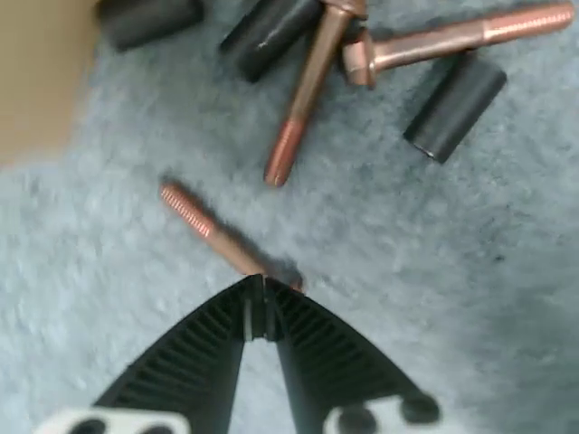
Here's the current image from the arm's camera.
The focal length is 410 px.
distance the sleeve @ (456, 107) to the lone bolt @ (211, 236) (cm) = 10
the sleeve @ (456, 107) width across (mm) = 17
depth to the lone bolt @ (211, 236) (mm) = 168
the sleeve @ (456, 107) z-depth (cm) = 14
